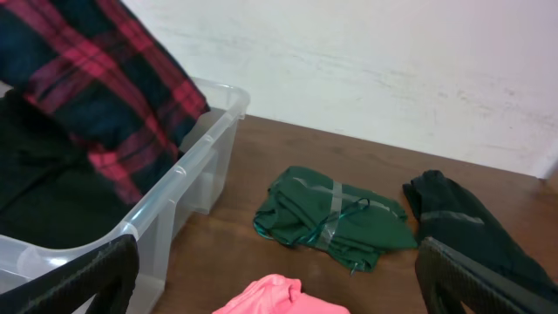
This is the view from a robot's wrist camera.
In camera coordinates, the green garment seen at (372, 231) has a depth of 307 millimeters.
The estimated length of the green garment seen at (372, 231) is 164 millimeters.
